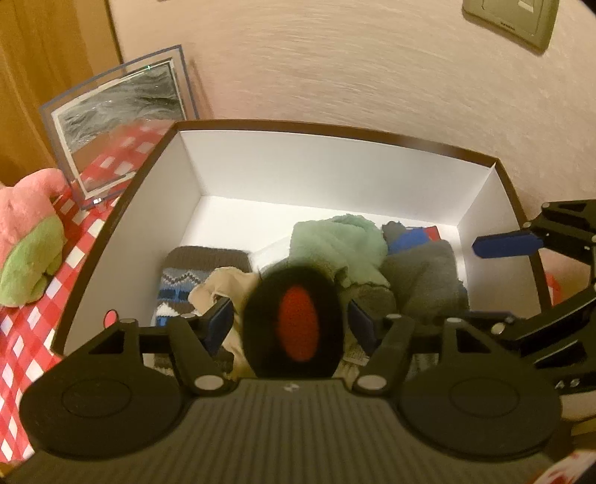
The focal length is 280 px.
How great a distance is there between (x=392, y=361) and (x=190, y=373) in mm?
55

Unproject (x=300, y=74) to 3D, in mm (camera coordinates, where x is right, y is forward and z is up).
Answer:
(10, 276, 183)

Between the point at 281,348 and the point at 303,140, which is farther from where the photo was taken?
the point at 303,140

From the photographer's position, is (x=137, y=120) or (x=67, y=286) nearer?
(x=67, y=286)

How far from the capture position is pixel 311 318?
0.480 ft

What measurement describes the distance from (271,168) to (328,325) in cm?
19.2

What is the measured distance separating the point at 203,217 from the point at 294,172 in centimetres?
12.4

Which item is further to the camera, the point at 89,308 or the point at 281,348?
the point at 89,308

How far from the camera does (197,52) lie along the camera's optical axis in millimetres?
306

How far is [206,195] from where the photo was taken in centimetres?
34.2

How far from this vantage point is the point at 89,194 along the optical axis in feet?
1.061

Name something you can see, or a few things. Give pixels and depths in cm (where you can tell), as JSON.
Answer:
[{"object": "patterned knit sock", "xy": [194, 276], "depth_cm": 25.2}, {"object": "red checked tablecloth", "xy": [22, 335]}, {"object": "grey cloth", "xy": [425, 276], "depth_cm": 21.3}, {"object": "beige cloth", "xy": [224, 287], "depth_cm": 22.9}, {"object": "open white box", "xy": [261, 168], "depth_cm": 29.1}, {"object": "green fleece cloth", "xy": [339, 246], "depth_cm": 22.6}]

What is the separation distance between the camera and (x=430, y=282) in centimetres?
20.7

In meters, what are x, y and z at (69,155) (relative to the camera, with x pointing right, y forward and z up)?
(-0.305, 0.281, 0.112)

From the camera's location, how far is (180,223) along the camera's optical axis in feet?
0.961

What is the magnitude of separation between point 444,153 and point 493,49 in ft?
0.389

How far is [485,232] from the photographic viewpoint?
0.237 m

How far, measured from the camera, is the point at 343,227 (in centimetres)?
26.2
